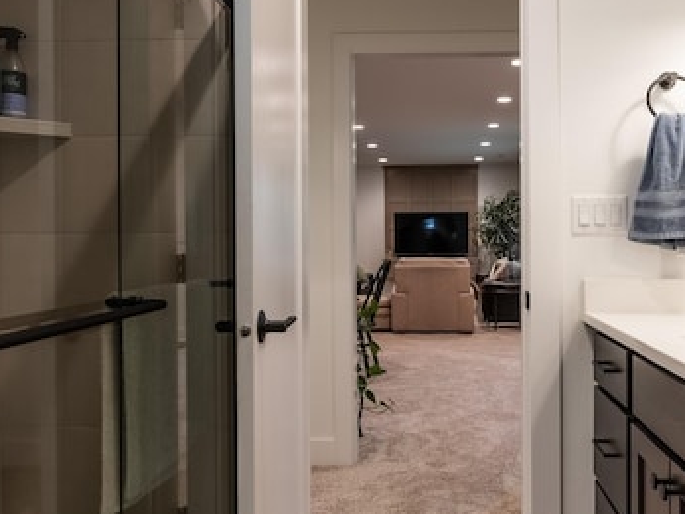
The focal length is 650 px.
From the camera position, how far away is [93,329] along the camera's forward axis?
1625 millimetres

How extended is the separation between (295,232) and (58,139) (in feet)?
2.18

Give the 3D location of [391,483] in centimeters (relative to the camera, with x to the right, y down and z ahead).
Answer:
(24, 102, 297)

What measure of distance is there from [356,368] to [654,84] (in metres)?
2.00

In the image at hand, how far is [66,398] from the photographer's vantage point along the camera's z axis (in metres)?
1.71

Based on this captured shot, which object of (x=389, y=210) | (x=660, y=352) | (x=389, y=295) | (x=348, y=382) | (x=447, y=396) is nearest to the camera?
(x=660, y=352)

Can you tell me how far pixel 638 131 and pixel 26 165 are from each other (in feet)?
5.73

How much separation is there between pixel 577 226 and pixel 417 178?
9.57 meters

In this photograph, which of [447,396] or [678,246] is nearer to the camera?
[678,246]

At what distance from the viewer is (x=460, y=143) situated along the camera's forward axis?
8.98m

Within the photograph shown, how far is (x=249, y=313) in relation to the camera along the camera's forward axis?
1409mm

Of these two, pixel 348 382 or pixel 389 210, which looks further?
pixel 389 210

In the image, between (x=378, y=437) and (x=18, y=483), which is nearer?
(x=18, y=483)

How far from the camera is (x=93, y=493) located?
1.76 meters

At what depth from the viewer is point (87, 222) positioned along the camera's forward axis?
182cm

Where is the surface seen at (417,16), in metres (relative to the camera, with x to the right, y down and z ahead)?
(0.37, -1.17, 3.10)

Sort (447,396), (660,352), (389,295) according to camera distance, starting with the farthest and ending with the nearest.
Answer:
1. (389,295)
2. (447,396)
3. (660,352)

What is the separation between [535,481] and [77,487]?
1284mm

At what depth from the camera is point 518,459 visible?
319 cm

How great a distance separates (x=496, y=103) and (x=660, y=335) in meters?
5.26

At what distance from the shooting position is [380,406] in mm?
4206

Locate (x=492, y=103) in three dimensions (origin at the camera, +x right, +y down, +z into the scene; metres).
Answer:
(1.53, -1.55, 6.38)

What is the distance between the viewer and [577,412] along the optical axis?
1.94 m
